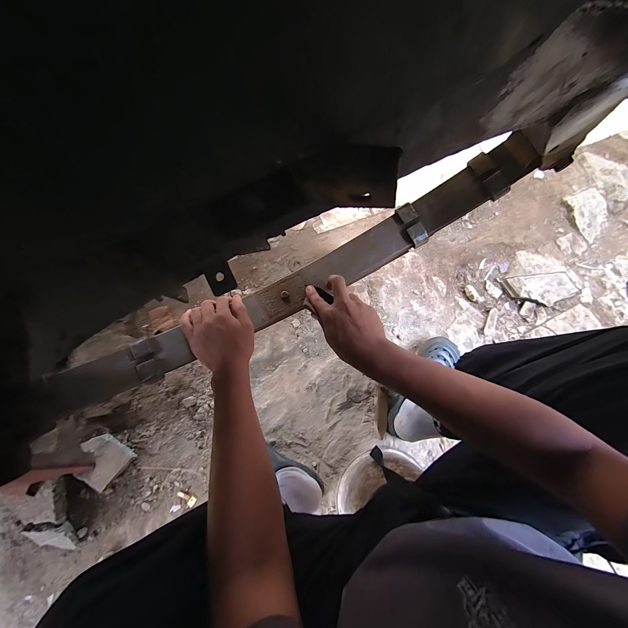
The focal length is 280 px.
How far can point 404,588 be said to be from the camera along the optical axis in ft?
0.964

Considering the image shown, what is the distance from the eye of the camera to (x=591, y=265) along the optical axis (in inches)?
32.18

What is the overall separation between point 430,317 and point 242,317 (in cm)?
51.6

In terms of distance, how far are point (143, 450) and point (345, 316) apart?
635 millimetres

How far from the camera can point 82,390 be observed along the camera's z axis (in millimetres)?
419

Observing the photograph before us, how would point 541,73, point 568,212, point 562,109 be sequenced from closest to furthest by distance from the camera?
point 541,73
point 562,109
point 568,212

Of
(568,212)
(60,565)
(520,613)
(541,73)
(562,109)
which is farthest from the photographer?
(568,212)

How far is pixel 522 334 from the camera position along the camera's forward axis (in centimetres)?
77.7

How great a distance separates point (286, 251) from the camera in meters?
0.789

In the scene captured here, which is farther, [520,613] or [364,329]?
[364,329]

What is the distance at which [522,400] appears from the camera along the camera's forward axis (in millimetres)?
320

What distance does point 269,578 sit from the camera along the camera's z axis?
266 mm

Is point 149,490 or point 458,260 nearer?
point 149,490

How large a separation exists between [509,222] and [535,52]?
0.829m

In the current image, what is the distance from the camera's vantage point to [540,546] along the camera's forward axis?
13.50 inches

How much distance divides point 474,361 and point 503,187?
29.5 cm

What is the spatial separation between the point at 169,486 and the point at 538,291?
3.584ft

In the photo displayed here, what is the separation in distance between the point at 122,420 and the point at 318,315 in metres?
0.585

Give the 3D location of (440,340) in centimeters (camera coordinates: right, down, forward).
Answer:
(31.2, 6.5, 69.3)

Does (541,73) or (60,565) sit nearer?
(541,73)

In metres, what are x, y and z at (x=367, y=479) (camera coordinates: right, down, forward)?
(0.112, 0.346, 0.587)

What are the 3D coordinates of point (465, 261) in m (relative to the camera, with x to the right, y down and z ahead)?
(0.440, -0.153, 0.812)

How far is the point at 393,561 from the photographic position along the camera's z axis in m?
0.331
